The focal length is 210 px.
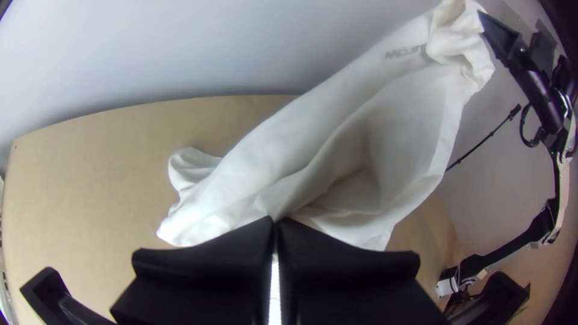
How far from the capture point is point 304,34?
1.591 feet

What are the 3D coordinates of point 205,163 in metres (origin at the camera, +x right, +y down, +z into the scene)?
(-0.114, -0.005, 0.332)

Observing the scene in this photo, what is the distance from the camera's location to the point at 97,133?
0.915 ft

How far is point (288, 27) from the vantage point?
44.9 centimetres

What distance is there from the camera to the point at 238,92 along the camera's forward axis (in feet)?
1.939

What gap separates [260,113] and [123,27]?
373mm

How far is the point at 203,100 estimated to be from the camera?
0.415 meters

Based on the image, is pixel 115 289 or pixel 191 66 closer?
pixel 115 289

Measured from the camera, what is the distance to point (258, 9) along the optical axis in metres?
0.374

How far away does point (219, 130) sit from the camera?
0.388 metres

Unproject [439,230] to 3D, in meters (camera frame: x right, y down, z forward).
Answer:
(0.545, 0.211, 0.500)

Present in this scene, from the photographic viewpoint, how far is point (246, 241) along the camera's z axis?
66 millimetres

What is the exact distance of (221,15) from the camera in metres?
0.356

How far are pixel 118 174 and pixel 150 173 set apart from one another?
58 millimetres

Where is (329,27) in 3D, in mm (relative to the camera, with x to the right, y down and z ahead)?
(157, -397, 486)

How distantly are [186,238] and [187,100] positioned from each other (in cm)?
29.2

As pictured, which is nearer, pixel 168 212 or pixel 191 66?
pixel 168 212

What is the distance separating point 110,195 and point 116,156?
2.83 inches

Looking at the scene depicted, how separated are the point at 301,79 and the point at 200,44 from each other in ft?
1.193

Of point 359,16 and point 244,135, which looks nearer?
point 244,135

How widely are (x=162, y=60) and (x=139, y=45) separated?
0.075 meters

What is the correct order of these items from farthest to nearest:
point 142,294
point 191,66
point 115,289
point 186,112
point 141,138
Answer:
point 191,66, point 186,112, point 141,138, point 115,289, point 142,294

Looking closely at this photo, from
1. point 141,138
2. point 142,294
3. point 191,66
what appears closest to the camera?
point 142,294
